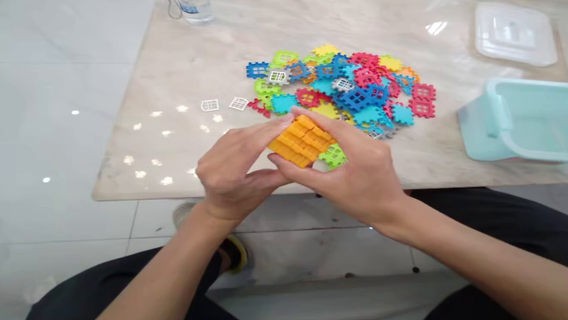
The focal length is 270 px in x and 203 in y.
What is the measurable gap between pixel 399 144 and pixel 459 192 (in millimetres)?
157

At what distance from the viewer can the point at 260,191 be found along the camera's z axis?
28.8cm

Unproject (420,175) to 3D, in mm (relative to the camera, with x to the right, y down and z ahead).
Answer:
(244, 36, 497)

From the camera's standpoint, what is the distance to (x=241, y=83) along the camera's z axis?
531mm

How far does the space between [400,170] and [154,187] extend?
0.422 m

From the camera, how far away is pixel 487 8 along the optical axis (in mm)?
593

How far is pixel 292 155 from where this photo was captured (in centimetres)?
25.5

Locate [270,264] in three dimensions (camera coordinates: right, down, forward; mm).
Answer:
(-35, 379, 898)

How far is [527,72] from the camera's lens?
567 millimetres

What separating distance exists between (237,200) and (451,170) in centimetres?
41.4

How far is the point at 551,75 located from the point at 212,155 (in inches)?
31.43

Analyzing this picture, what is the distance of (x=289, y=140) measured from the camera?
249 mm

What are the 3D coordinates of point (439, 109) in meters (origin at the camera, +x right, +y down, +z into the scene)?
(0.320, -0.135, 0.529)

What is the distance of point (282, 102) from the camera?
1.666ft

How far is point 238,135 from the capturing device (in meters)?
0.279

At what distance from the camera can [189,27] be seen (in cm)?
56.8
